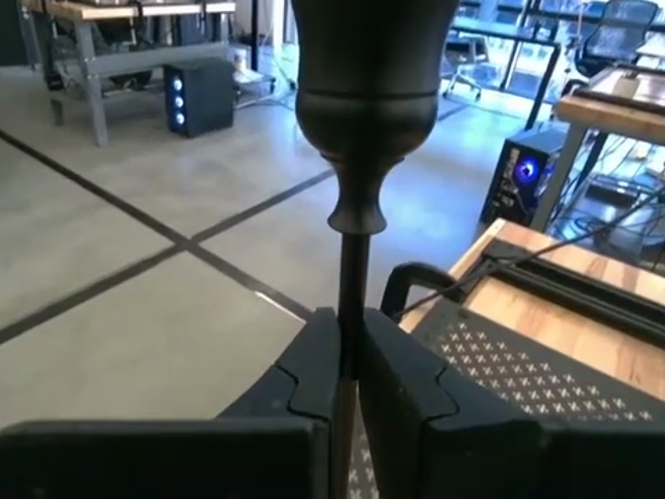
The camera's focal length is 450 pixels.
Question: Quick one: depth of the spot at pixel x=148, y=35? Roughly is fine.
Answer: ~3.24 metres.

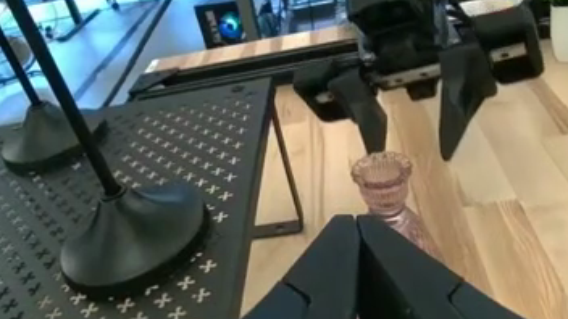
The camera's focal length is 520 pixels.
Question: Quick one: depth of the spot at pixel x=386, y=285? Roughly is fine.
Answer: ~0.08 metres.

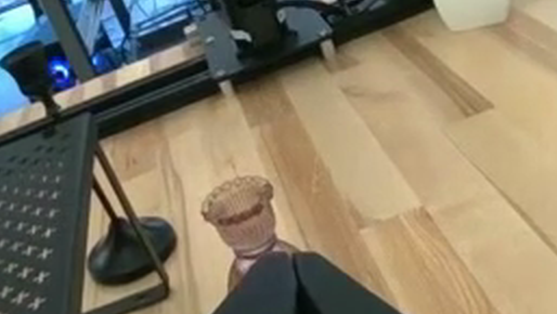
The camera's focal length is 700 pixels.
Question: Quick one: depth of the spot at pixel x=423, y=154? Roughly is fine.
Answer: ~0.53 metres.

